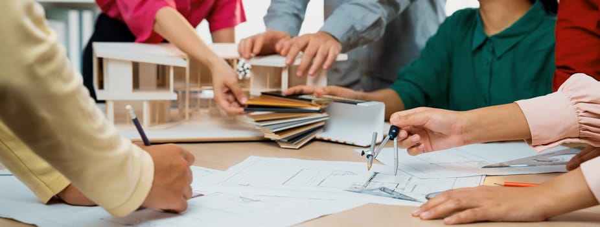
The drawing compass is at a depth of 1.69m.
The depth of the blueprint paper at pixel 330,179 is 1.65m.
The true length of the shirt cuff at pixel 139,187, not its pixel size, is 0.10m.
From the white architectural house model at pixel 181,89 to the orange pencil at pixel 516,184 it is 1.02m.
The straight-line distance between the blueprint paper at pixel 330,179 and the drawing compass at pixel 376,152 is 0.12m.
